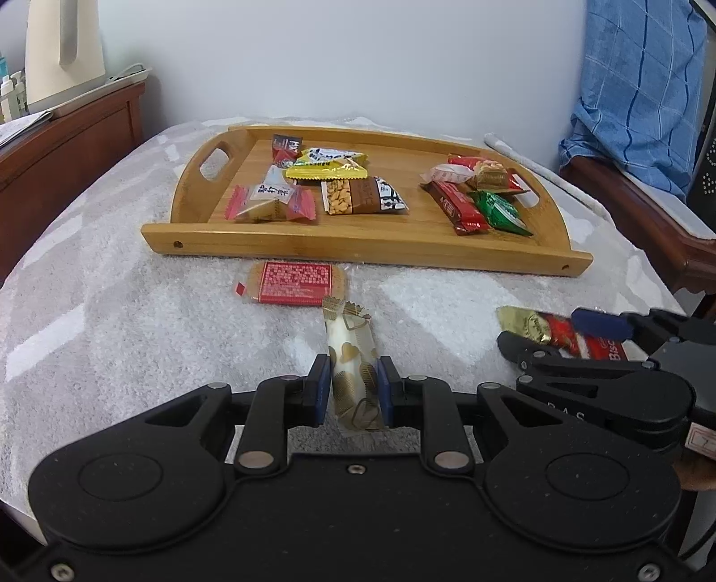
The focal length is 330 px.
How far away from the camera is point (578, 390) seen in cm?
12.1

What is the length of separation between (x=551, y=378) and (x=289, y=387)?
0.412 ft

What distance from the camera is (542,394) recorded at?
0.133 metres

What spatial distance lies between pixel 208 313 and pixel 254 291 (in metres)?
0.034

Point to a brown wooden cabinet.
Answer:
(67, 139)

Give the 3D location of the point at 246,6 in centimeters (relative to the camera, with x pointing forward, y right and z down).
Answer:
(45.8, -21.2, -53.9)

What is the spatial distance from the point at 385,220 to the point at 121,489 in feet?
0.857

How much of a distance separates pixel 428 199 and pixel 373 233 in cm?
11.3

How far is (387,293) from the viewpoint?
0.231m

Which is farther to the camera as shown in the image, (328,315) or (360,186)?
(360,186)

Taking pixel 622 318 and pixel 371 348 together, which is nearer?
pixel 371 348

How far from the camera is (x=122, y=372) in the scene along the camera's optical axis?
165mm

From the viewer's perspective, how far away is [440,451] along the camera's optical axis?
63 mm

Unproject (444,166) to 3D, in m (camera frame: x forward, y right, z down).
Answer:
(0.314, 0.090, -0.116)

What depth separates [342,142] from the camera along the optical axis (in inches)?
16.31

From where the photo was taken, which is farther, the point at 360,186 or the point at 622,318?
the point at 360,186

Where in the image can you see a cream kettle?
(63, 49)

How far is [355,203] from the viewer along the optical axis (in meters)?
0.277

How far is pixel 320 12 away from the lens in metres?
0.483

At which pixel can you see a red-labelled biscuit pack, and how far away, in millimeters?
[293, 283], 219 millimeters

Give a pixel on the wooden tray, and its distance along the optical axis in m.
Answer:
(358, 249), 0.234 m
